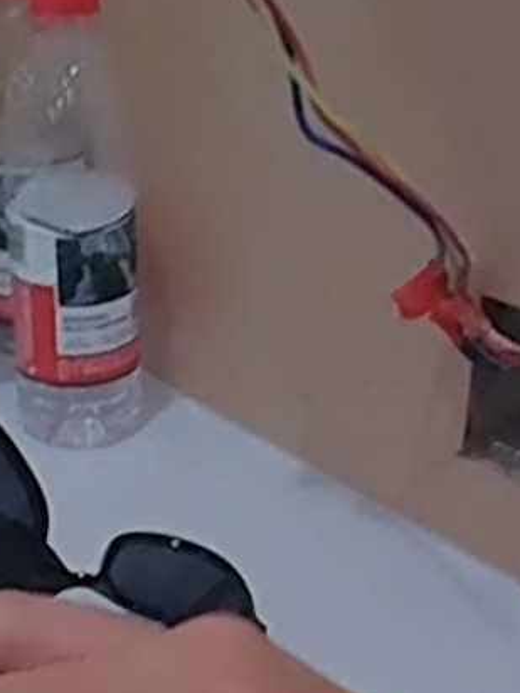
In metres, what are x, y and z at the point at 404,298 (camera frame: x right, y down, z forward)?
(0.056, -0.018, 0.471)

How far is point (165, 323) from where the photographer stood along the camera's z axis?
2.100ft

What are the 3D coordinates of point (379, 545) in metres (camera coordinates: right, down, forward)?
(0.053, 0.089, 0.531)

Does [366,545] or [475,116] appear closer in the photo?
[475,116]

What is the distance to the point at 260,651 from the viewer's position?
0.231 meters

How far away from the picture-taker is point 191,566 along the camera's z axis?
17.33 inches

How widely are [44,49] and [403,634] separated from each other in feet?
1.028

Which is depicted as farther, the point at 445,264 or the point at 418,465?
the point at 418,465

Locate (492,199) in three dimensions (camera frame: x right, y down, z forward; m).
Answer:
(0.082, -0.052, 0.432)

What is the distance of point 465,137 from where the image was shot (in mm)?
422

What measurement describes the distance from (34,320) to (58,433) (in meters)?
0.065

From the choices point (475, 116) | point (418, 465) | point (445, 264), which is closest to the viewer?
point (475, 116)

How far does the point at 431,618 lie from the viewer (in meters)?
0.501

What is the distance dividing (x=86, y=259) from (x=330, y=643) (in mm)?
209

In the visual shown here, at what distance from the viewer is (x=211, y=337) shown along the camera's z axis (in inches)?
24.05

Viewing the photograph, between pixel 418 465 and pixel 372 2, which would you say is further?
pixel 418 465

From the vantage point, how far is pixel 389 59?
0.431 meters

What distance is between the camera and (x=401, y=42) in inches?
16.62

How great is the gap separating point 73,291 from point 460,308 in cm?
19.5

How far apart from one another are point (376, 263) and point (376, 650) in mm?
166

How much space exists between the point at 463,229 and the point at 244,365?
6.91 inches

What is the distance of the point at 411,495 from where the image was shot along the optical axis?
0.542 metres

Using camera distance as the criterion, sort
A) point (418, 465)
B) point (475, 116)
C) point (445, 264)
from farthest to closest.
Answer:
point (418, 465)
point (445, 264)
point (475, 116)
